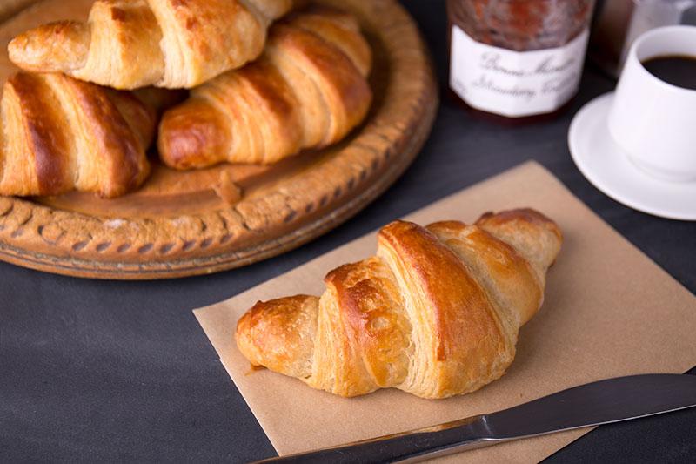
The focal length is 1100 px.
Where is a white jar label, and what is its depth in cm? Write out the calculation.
Position in the image: (514, 76)
Edge pixels: (450, 74), (578, 77)
Size in the image = √((578 − 450)² + (77 − 74)²) = 128 px
True size ≈ 6.9 cm
Distance from the camera = focal length × true size / size in the image = 1100 × 6.9 / 128 = 59.3 cm
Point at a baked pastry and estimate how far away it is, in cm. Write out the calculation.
Position in the image: (413, 311)
Edge pixels: (251, 363), (559, 248)
Size in the image = √((559 − 251)² + (363 − 248)²) = 329 px
True size ≈ 13.9 cm
Distance from the camera = focal length × true size / size in the image = 1100 × 13.9 / 329 = 46.5 cm
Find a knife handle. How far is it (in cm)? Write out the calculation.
Position in the image: (404, 445)
Edge pixels: (260, 460), (500, 440)
Size in the image = √((500 − 260)² + (460 − 440)²) = 241 px
True size ≈ 9.9 cm
Distance from the camera = focal length × true size / size in the image = 1100 × 9.9 / 241 = 45.2 cm
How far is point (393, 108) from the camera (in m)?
0.60
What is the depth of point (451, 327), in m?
0.46
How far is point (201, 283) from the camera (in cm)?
53.8
